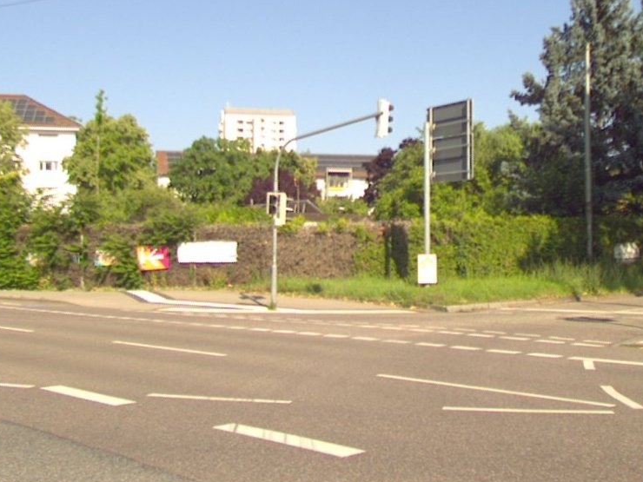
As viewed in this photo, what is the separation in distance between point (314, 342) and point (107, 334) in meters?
4.49

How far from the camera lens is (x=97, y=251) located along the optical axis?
1271 inches

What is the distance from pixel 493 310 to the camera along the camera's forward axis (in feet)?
80.0

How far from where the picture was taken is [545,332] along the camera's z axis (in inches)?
664

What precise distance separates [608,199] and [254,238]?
16140mm

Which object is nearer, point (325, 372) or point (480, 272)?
point (325, 372)

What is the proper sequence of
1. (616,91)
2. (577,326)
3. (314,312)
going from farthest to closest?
(616,91)
(314,312)
(577,326)

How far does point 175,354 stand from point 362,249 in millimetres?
18364

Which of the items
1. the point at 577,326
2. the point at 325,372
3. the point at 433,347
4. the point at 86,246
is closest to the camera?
the point at 325,372

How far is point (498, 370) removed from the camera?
35.5 feet

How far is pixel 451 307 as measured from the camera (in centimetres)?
2409

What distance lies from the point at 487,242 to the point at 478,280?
2.36 meters

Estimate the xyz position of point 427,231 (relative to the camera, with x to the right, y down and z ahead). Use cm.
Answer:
(381, -33, 3122)

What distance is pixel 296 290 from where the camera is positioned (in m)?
28.5

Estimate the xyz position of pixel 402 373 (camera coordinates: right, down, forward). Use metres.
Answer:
(0.99, 1.57, 10.50)

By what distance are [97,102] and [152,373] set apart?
51.5m

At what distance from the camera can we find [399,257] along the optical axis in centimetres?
3086

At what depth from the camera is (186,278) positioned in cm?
3137

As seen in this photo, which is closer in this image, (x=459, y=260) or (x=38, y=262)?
(x=459, y=260)

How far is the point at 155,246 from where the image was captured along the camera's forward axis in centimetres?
3141

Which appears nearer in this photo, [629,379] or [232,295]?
[629,379]

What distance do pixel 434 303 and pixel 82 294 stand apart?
14745mm

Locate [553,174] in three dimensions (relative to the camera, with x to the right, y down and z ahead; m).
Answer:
(9.41, -2.62, 35.18)
